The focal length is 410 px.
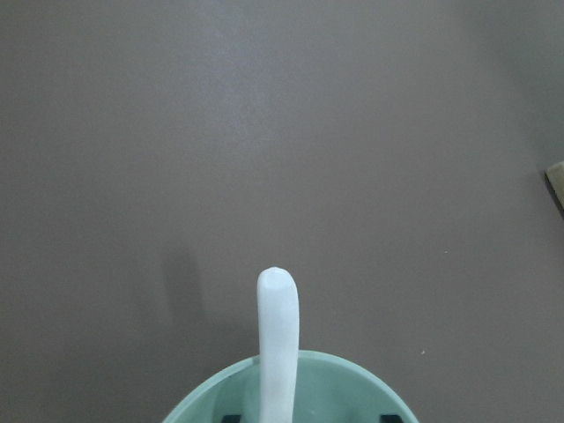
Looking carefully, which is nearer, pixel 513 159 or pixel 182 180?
pixel 182 180

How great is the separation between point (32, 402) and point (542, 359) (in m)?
0.303

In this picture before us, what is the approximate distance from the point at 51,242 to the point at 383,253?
0.195 m

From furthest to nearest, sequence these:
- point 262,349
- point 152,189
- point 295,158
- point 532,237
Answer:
point 532,237 > point 295,158 > point 152,189 > point 262,349

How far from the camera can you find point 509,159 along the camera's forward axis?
1.059 ft

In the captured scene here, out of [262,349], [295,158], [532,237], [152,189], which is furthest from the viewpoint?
[532,237]

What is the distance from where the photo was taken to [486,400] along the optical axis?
253mm

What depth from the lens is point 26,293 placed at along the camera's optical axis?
20.6cm

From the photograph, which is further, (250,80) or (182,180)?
(250,80)

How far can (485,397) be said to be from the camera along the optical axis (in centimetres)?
25.4

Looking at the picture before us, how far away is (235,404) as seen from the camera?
199 millimetres

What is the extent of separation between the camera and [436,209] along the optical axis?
0.289 m

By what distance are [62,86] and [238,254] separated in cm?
14.6

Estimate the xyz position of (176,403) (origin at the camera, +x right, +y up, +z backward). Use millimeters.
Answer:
(-54, -96, -209)

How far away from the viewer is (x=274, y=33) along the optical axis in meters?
0.300

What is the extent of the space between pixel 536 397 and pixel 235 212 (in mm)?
227

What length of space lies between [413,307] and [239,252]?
4.58 inches

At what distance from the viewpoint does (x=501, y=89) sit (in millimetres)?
346

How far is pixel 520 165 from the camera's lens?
324 mm

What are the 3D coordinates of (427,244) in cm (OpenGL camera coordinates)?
(9.9, -2.1, -27.8)

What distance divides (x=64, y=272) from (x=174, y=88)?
0.427 feet

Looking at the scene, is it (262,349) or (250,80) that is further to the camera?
(250,80)

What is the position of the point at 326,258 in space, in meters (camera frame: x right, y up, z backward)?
(0.027, -0.028, -0.255)
